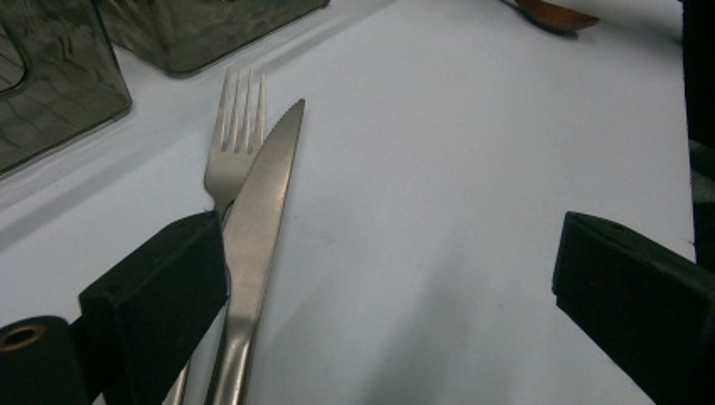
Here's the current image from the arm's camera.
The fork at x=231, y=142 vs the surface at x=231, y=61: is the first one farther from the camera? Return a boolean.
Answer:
False
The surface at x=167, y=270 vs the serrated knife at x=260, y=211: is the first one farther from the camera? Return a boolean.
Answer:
False
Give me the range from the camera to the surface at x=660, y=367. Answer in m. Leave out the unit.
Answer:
0.062
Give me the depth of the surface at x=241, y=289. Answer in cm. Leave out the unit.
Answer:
13.2
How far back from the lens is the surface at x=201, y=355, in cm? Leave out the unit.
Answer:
11.6
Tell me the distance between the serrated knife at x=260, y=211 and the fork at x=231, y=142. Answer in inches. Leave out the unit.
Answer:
1.7
